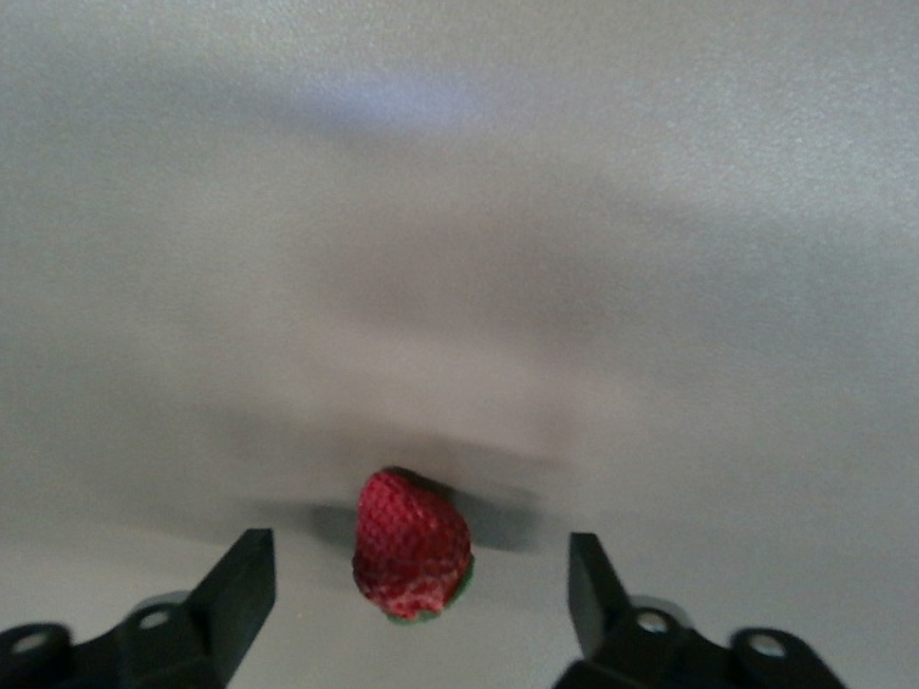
gripper aperture needed for the red strawberry seen at 412,559?
Around 1.3 in
Say the depth of the red strawberry seen at 412,559.
Around 5.4 in
